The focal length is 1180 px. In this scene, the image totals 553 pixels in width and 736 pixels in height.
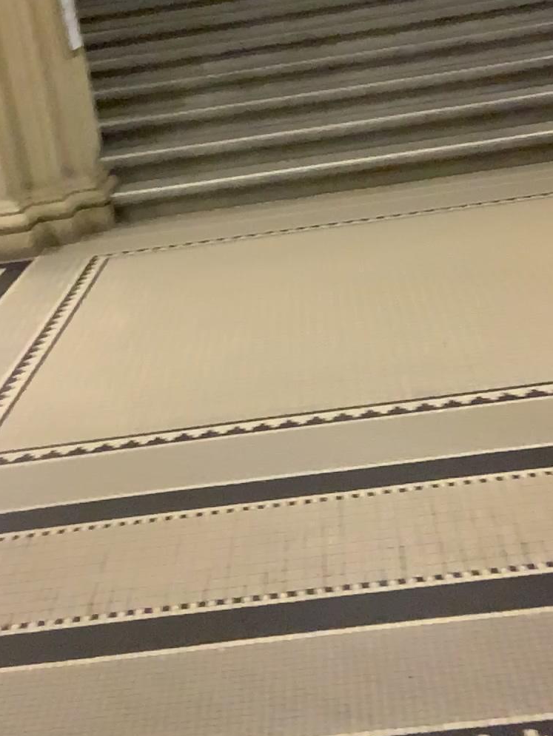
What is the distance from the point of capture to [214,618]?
2.56 m

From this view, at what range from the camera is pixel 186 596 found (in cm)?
267

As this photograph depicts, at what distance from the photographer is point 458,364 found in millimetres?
3739

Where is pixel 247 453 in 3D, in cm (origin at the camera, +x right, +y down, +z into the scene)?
(-8, 23, 335)

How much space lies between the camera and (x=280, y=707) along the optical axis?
7.37ft

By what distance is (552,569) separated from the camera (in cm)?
255

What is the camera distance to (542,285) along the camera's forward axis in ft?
14.0

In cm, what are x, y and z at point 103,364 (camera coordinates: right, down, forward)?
(-61, -2, 419)

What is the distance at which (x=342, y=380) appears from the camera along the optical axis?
3.75 meters

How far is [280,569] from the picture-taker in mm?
2730

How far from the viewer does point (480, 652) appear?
7.60 ft
